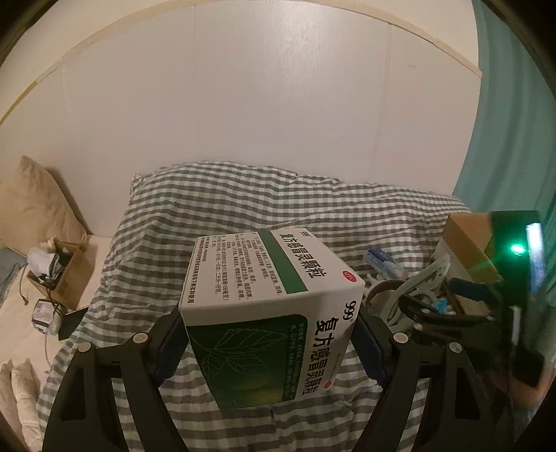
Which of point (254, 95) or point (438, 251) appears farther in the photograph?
point (254, 95)

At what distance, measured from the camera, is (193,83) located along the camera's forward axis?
31.2cm

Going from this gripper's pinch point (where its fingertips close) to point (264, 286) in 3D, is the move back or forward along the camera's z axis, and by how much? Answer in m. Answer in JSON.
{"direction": "back", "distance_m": 0.052}

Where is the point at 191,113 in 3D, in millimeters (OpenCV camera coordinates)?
(-158, -245, 353)

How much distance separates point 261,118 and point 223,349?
0.400 metres

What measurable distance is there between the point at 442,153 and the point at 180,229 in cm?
62.0

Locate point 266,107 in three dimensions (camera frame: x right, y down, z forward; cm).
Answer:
(-0.8, -24.6, 35.3)

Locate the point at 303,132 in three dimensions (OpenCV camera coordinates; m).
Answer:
(0.064, -0.207, 0.385)

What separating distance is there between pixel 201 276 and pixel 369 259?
273 mm

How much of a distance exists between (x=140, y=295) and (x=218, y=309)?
0.801 ft

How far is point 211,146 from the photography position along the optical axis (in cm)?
40.1

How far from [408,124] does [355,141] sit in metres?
0.140

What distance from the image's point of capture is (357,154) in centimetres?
41.1

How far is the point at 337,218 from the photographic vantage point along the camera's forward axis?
37.7 cm

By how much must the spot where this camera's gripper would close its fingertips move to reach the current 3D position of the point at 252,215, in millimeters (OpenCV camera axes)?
(-31, -72, 232)

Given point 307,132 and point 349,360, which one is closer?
point 349,360

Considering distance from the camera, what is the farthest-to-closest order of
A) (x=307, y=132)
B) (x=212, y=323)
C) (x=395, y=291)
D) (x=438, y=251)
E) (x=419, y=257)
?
(x=307, y=132) > (x=419, y=257) > (x=438, y=251) > (x=395, y=291) > (x=212, y=323)

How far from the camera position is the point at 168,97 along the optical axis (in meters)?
0.324

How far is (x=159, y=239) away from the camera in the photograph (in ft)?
0.962

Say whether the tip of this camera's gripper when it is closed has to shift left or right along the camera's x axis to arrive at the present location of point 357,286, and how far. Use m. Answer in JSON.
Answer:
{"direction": "right", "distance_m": 0.034}

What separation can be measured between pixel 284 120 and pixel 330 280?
14.86 inches

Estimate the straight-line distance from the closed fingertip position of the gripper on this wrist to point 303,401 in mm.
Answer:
125

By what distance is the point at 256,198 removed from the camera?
375 millimetres

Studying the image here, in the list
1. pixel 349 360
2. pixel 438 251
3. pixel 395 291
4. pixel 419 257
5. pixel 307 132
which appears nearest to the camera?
pixel 349 360

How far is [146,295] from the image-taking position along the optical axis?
25.2 centimetres

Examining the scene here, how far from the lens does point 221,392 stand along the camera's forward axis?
0.284 feet

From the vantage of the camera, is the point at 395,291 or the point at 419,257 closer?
the point at 395,291
